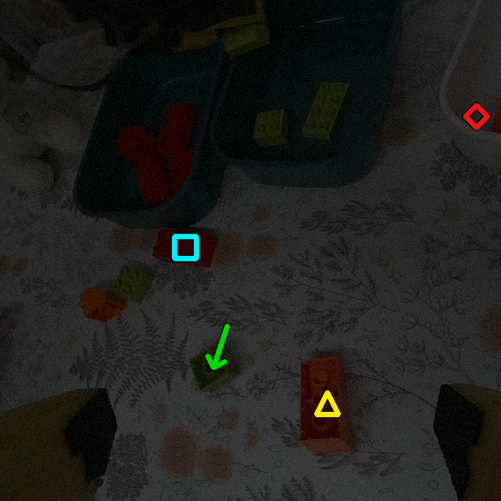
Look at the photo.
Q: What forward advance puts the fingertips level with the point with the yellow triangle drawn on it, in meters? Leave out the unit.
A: 0.157
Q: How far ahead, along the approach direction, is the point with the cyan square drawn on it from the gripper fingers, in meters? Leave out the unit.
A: 0.312
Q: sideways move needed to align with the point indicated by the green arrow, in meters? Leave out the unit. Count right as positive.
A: -0.051
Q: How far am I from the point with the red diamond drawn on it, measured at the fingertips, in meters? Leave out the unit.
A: 0.359
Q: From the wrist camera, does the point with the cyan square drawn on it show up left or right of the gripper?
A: left
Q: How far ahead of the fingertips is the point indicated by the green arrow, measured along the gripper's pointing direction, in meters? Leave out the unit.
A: 0.220
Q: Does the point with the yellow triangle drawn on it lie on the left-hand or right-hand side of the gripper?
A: right
